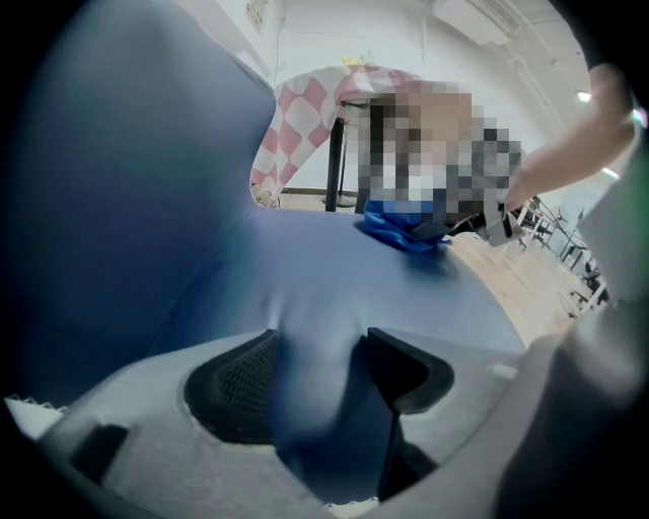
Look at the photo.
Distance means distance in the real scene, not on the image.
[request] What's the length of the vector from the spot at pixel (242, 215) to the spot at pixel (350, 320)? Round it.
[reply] 25 centimeters
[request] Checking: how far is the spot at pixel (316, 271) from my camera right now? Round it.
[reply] 17 centimeters
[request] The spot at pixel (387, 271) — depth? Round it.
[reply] 18 centimeters
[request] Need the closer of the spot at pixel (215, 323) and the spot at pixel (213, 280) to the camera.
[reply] The spot at pixel (215, 323)
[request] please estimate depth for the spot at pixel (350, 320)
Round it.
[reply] 12 centimeters
